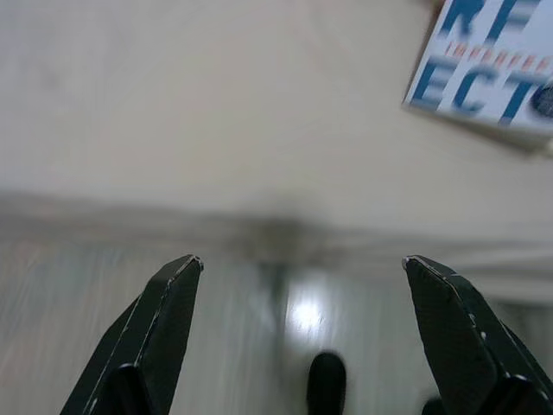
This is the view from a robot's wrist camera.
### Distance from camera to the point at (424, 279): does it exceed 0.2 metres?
no

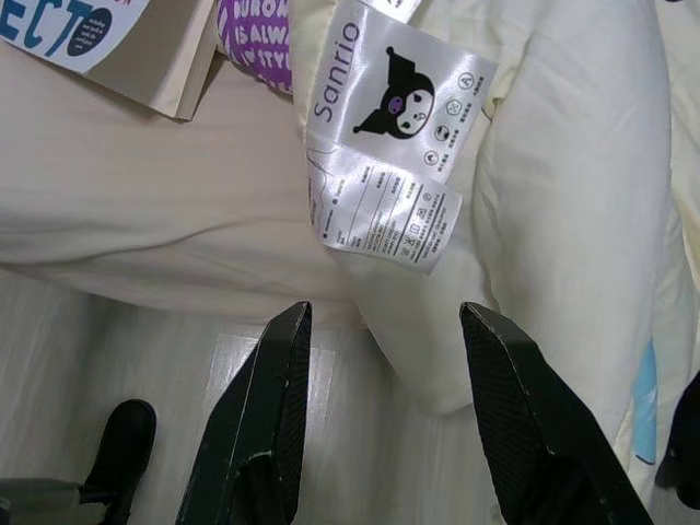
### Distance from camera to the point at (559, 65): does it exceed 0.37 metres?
no

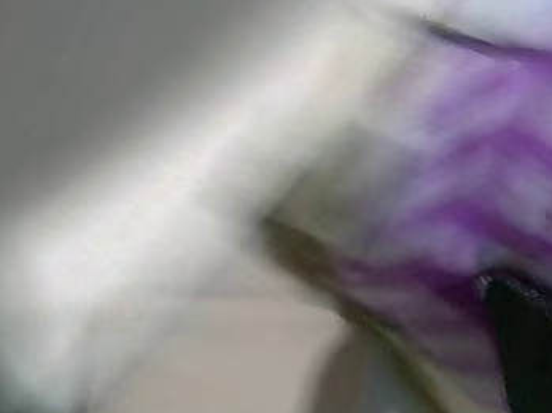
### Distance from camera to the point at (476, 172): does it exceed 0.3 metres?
no

